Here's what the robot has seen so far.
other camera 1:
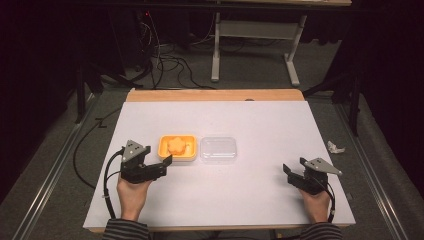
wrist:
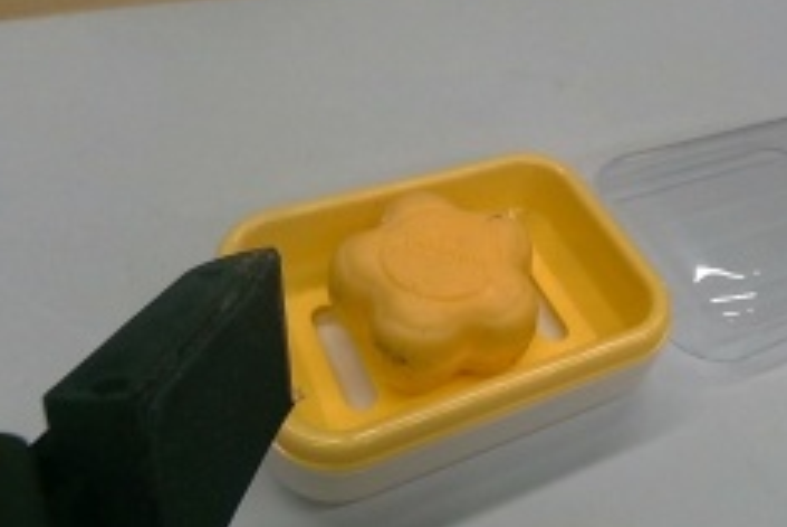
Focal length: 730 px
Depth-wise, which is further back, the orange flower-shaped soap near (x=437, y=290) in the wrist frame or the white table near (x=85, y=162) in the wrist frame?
white table
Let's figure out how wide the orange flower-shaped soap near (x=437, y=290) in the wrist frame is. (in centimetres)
6.2
